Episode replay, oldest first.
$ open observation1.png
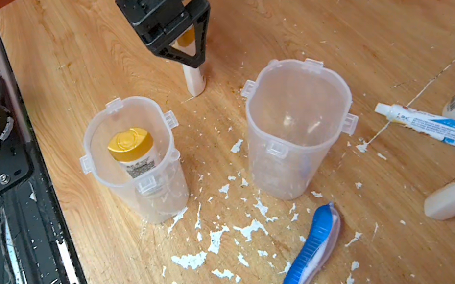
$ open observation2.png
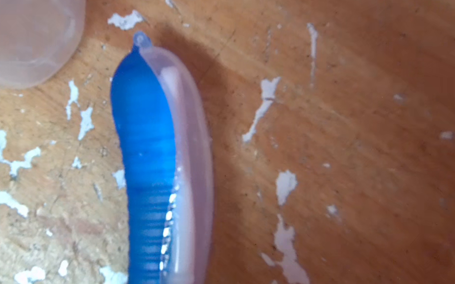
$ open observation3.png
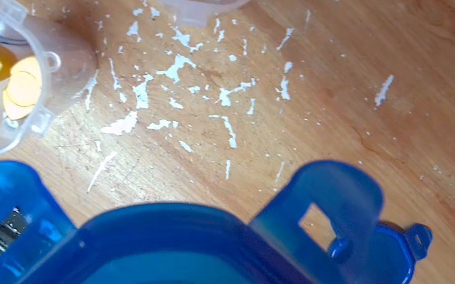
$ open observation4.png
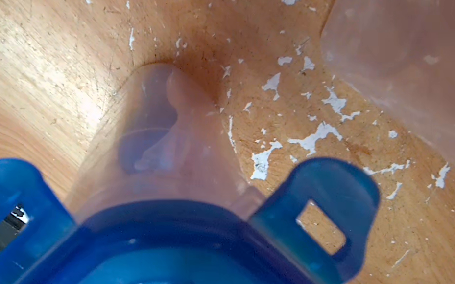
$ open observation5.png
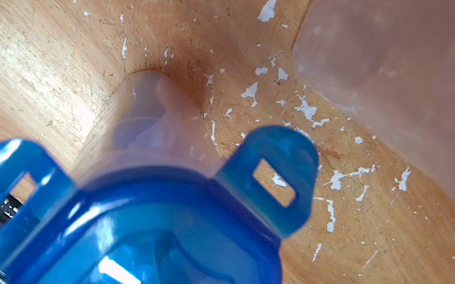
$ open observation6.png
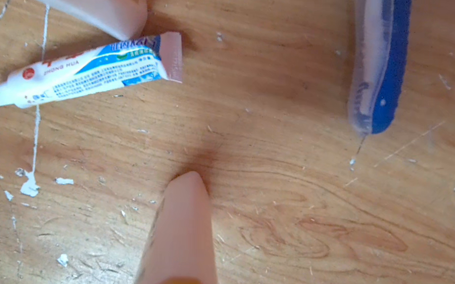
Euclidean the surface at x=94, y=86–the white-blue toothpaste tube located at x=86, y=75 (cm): 0.8
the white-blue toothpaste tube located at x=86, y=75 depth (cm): 14.7
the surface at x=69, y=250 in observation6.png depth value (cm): 17.6
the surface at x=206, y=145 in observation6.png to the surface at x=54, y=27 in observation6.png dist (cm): 10.0
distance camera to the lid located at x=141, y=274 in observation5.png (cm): 9.2
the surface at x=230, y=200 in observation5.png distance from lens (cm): 9.5
